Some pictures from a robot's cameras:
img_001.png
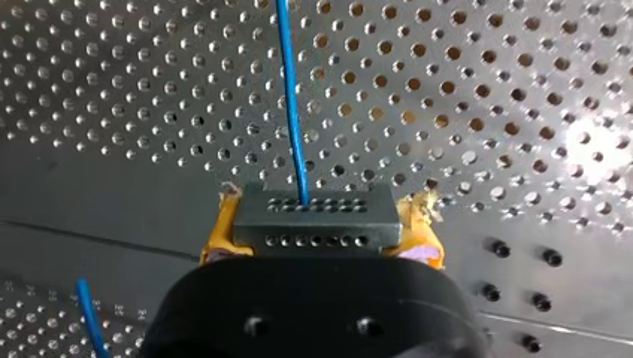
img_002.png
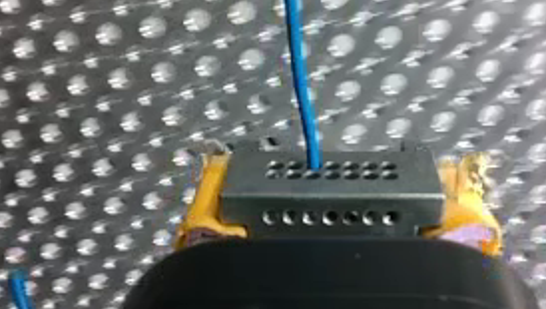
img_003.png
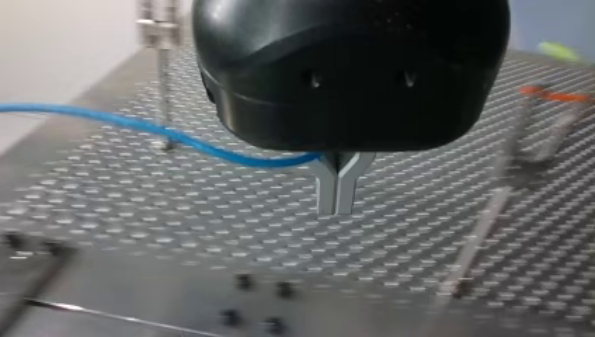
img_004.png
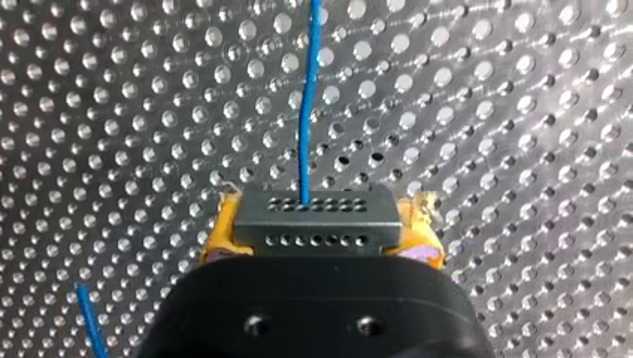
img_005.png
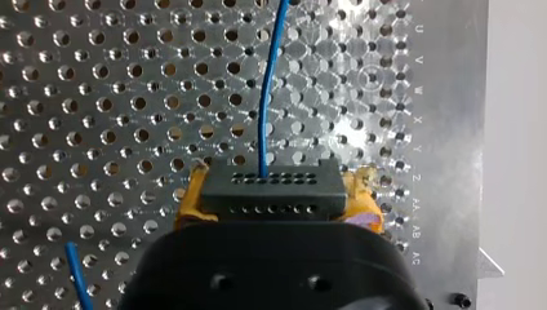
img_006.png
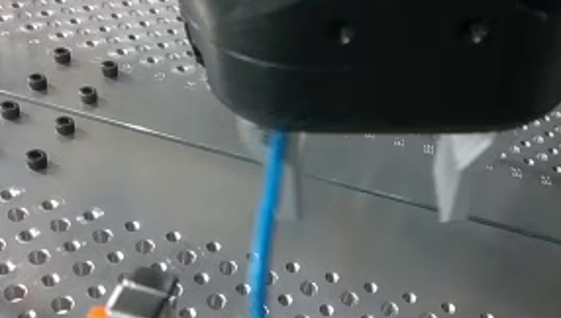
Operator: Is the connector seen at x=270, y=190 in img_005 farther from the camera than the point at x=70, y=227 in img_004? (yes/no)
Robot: No.
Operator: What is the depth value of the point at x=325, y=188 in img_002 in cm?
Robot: Roughly 11.6 centimeters.
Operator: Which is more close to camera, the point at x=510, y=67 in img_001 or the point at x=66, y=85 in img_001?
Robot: The point at x=510, y=67 in img_001.
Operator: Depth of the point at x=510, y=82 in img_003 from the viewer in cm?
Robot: Roughly 70.0 centimeters.
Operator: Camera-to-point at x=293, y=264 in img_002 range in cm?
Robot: Roughly 8.4 centimeters.
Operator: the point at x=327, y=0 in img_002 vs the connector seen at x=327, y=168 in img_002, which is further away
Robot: The point at x=327, y=0 in img_002.
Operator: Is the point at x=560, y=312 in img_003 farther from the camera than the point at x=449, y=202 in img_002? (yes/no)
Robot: Yes.
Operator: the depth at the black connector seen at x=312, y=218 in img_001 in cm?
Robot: Roughly 11.4 centimeters.
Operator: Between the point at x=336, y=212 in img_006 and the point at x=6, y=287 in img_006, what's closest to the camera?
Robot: The point at x=6, y=287 in img_006.
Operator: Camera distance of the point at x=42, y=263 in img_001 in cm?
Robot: Roughly 35.7 centimeters.
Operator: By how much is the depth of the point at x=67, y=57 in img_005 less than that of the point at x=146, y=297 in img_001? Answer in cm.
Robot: 11.1 centimeters.
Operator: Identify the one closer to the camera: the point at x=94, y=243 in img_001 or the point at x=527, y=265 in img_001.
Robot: The point at x=527, y=265 in img_001.
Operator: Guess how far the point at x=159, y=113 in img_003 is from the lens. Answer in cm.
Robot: Roughly 49.1 centimeters.
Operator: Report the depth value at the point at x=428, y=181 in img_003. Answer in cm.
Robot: Roughly 44.4 centimeters.
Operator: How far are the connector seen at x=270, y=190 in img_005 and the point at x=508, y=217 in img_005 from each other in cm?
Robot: Roughly 27.6 centimeters.
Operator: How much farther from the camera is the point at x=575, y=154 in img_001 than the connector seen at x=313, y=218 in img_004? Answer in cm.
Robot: 14.7 centimeters.
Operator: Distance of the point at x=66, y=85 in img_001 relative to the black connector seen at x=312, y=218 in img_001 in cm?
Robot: Roughly 28.4 centimeters.
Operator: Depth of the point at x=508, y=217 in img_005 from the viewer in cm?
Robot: Roughly 31.0 centimeters.
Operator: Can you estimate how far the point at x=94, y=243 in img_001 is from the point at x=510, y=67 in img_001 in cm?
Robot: Roughly 31.5 centimeters.
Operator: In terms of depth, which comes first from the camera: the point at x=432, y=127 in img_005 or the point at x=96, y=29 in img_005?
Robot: The point at x=96, y=29 in img_005.
